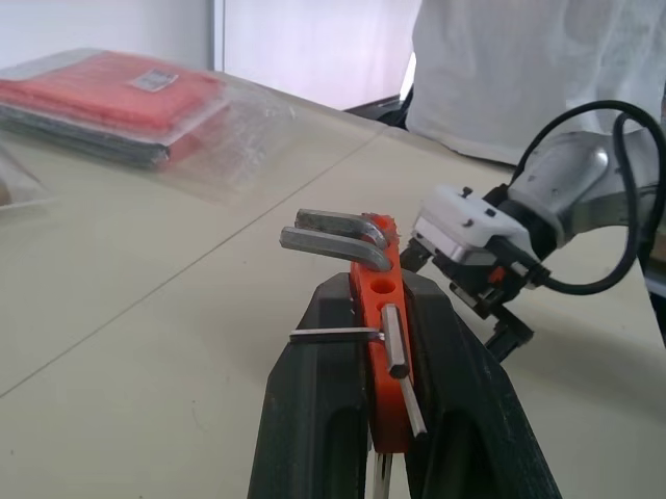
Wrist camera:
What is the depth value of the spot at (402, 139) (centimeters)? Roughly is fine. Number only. 71
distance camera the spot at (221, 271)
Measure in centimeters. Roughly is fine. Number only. 34
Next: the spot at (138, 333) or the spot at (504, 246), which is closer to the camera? spot at (504, 246)
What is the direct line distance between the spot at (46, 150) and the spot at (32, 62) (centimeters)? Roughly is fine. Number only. 13
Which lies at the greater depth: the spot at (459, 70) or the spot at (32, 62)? spot at (459, 70)
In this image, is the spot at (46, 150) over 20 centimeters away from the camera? yes
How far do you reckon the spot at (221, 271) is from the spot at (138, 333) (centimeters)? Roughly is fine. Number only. 9
